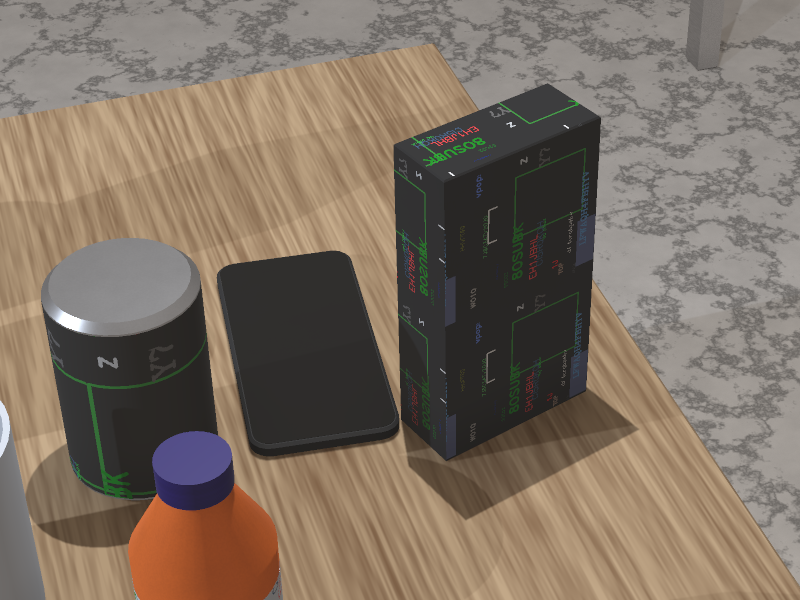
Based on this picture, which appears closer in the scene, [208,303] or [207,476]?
[207,476]

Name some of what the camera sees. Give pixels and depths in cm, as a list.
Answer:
- phone (305,354): 93.8 cm
- bottle (202,529): 66.9 cm

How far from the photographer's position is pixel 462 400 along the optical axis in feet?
2.834

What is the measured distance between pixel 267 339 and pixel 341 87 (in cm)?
27.8

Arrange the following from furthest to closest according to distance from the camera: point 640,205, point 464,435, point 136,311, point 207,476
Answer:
point 640,205 > point 464,435 > point 136,311 > point 207,476

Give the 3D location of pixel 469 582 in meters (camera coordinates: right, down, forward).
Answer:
(0.032, 0.130, 0.816)

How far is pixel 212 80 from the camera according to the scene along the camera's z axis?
8.397 feet

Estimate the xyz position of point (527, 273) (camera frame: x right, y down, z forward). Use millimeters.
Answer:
(61, -13, 845)

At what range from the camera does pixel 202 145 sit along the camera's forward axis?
3.673 ft

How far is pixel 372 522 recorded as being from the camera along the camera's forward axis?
849mm

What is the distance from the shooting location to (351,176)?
1.087 meters

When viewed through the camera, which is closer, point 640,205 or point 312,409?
point 312,409

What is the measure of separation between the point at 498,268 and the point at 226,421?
174 mm

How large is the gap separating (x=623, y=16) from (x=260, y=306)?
1814 millimetres

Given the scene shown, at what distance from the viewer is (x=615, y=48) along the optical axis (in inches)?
102.65

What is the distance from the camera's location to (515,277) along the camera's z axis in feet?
2.759

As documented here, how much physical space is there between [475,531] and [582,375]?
11.5cm

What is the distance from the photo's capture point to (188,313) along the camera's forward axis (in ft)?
2.672
